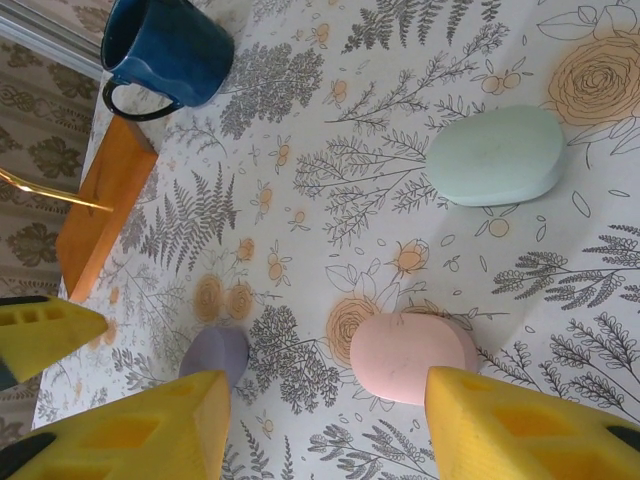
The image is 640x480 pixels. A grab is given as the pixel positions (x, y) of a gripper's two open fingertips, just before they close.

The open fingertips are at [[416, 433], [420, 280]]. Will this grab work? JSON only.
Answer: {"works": true}

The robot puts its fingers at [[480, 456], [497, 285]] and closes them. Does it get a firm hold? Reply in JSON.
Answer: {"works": false, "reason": "slips"}

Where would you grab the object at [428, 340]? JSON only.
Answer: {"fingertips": [[415, 292], [421, 420]]}

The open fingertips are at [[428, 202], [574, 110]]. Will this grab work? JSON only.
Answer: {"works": true}

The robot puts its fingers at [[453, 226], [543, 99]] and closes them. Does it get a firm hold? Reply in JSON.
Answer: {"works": true}

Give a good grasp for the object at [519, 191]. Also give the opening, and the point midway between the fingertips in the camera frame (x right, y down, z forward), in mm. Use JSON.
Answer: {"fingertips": [[496, 106], [501, 229]], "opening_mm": 63, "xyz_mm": [85, -36, 187]}

